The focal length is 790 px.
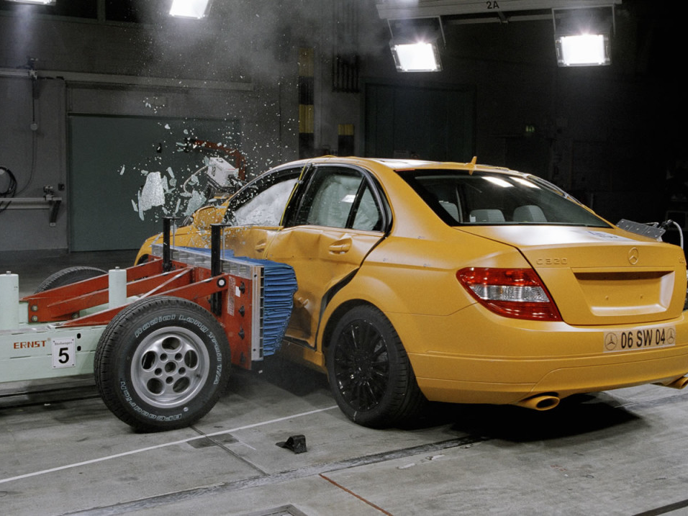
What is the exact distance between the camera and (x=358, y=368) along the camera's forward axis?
171 inches

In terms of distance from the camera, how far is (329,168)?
16.9 feet

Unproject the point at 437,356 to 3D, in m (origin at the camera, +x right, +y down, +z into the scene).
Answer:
(0.46, 0.49, 3.94)

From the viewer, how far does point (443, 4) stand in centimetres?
1043

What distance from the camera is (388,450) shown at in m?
4.03

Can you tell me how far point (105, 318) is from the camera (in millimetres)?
4499

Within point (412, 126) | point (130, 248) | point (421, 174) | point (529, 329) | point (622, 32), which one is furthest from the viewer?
point (622, 32)

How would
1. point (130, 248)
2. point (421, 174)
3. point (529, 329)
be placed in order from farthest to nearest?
point (130, 248) > point (421, 174) > point (529, 329)

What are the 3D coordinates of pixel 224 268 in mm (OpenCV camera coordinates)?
(-742, 63, 4919)

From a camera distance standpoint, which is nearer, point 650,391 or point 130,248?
point 650,391

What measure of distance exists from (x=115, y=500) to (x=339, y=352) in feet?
5.16

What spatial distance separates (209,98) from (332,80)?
9.38ft

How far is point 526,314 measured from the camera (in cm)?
377

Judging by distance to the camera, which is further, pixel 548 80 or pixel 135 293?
pixel 548 80

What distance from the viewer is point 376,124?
17679 mm

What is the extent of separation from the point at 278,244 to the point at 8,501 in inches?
93.8

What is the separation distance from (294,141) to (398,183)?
40.0 feet

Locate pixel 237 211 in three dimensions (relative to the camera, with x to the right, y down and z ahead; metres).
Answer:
(-0.79, -0.34, 5.84)

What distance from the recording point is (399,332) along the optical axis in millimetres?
4085

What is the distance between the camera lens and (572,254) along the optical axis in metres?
3.85

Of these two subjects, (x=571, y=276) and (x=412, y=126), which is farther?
(x=412, y=126)

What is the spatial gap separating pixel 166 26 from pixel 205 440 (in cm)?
1227

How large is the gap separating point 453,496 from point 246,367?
1.73m
